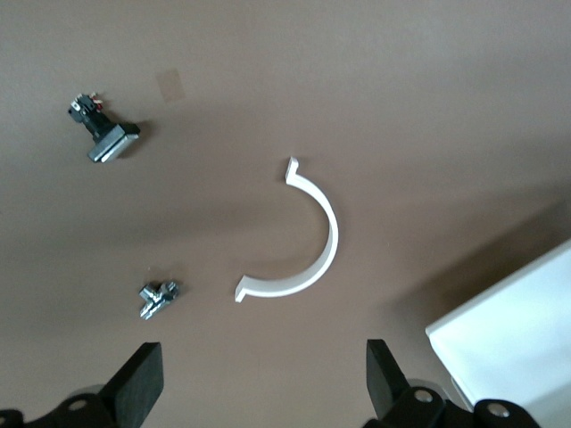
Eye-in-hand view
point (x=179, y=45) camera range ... 34.1 centimetres.
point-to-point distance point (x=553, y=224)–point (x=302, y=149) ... 34.4 centimetres.
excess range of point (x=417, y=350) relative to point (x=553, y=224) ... 7.2 centimetres.
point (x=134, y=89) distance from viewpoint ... 35.4 centimetres.
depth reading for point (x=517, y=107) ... 38.3 centimetres.
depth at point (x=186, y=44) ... 34.1 centimetres.
